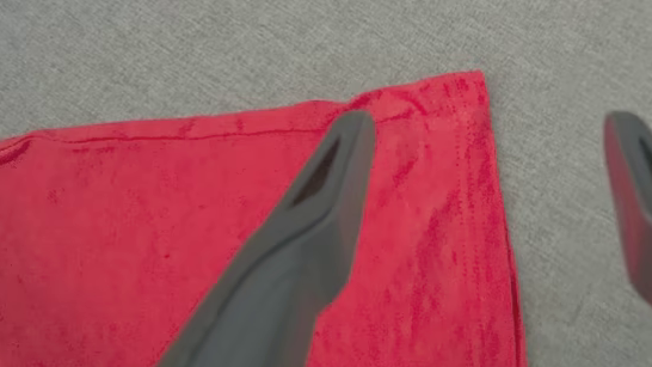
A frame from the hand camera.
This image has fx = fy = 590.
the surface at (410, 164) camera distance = 251 mm
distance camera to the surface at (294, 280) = 79 mm
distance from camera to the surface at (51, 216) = 281 mm
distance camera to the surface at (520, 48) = 254 mm
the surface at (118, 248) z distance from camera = 271 mm
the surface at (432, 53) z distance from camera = 262 mm
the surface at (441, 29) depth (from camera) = 264 mm
